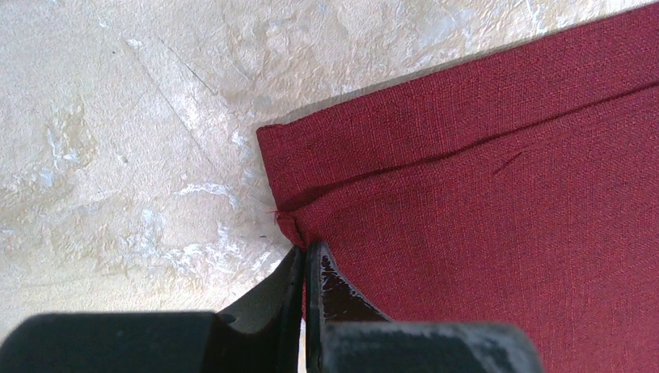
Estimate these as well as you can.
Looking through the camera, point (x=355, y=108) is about 12.8 cm away.
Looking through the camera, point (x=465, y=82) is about 12.9 cm away.
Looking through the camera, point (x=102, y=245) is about 13.9 cm away.
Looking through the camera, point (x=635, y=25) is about 12.8 cm away.
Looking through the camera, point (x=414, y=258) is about 15.7 cm away.
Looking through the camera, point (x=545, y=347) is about 19.1 cm away.
